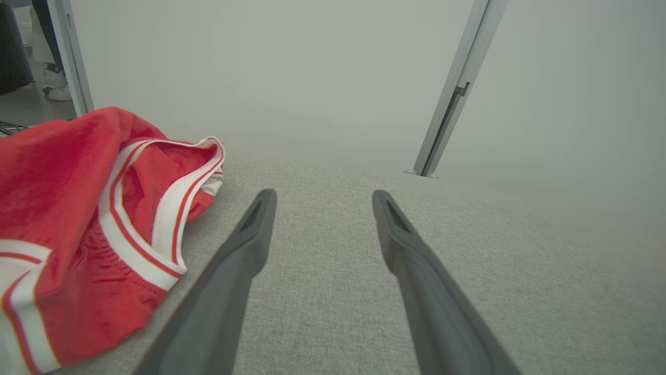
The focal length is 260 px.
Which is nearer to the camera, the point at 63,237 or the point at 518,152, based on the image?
the point at 63,237

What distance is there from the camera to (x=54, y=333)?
4.79 inches

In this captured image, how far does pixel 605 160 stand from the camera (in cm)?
68.1

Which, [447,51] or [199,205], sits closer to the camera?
[199,205]

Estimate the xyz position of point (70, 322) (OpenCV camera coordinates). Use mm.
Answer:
(-142, 77, 130)

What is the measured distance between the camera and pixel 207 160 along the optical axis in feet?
0.89

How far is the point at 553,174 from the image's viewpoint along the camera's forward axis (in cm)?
71.8

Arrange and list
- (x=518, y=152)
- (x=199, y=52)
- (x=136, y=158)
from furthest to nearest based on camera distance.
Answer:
(x=518, y=152) → (x=199, y=52) → (x=136, y=158)

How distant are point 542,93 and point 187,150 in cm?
78.6

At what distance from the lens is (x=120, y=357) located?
0.502ft

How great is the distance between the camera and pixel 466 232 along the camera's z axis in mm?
306

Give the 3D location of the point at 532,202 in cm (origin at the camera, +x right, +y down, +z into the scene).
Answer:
(33.1, 3.6, 41.1)

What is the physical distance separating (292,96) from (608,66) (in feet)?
2.54

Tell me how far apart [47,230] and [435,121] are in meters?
0.73

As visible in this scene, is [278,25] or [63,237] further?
[278,25]

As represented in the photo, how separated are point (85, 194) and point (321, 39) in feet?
1.91

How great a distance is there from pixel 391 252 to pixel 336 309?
0.14 metres

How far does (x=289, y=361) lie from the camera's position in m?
0.17

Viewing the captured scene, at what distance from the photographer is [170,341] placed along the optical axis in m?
0.05

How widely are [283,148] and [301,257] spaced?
0.54 metres

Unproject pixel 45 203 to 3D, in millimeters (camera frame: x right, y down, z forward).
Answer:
(-197, 16, 167)

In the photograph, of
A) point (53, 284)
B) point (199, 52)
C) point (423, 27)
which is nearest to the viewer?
point (53, 284)

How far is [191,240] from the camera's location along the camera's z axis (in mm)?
235
